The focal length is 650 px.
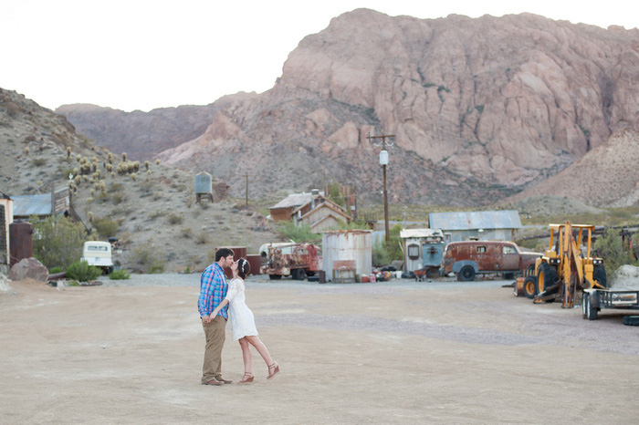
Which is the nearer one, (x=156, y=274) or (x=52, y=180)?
(x=156, y=274)

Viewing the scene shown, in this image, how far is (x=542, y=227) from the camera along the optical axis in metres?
74.4

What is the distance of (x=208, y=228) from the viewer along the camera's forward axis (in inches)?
2007

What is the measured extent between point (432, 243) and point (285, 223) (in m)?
21.9

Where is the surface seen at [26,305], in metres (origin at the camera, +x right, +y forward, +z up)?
(-9.44, 20.80, -2.98)

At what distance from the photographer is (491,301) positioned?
71.1 ft

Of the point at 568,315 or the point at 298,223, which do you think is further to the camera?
the point at 298,223

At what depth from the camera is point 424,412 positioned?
22.6 feet

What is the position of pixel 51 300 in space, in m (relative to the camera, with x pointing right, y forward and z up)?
(-9.24, 22.28, -3.04)

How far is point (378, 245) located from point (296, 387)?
112 feet

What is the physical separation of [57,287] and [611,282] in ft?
69.0

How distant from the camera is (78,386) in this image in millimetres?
8336

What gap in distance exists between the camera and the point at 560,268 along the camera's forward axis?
20266mm

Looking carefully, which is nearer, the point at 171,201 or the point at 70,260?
the point at 70,260

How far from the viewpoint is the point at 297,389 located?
325 inches

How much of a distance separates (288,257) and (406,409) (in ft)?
94.4

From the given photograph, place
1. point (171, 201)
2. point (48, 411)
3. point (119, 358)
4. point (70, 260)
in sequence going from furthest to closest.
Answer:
point (171, 201) > point (70, 260) > point (119, 358) > point (48, 411)

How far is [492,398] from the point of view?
7.63 metres

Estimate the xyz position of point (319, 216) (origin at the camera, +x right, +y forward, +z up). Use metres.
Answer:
(0.04, 62.62, -0.40)

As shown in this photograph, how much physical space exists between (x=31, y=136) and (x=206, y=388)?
6744cm

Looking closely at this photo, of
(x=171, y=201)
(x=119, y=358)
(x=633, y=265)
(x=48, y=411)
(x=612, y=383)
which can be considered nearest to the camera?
(x=48, y=411)

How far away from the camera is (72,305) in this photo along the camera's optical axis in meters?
21.3

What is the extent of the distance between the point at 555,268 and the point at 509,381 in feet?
41.5
